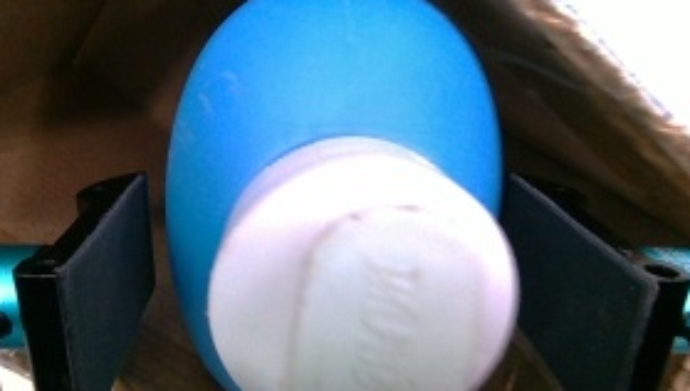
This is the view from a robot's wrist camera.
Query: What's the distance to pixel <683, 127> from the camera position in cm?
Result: 8.8
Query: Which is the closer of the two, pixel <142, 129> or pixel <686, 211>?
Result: pixel <686, 211>
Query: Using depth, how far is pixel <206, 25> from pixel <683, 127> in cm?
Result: 18.3
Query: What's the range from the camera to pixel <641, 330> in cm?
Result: 7.4
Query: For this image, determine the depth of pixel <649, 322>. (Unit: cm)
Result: 7.4
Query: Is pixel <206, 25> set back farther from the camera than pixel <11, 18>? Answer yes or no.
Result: Yes.
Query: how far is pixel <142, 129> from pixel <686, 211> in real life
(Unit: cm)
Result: 17.9
